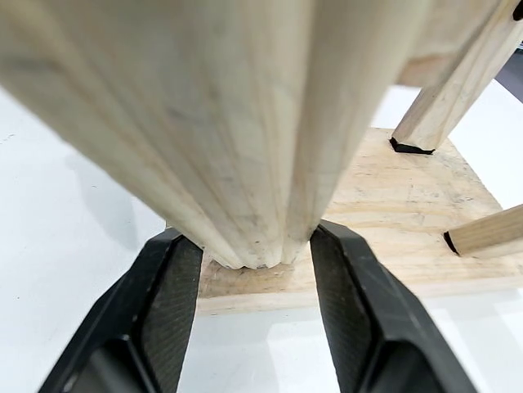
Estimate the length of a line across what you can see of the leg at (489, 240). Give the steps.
True size ≈ 2.2 cm
Edges: (482, 218), (495, 256)
Size in pixels = √((495 - 482)² + (256 - 218)²) = 40 px
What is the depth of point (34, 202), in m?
0.15
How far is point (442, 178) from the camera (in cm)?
17.0
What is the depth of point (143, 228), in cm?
14.4
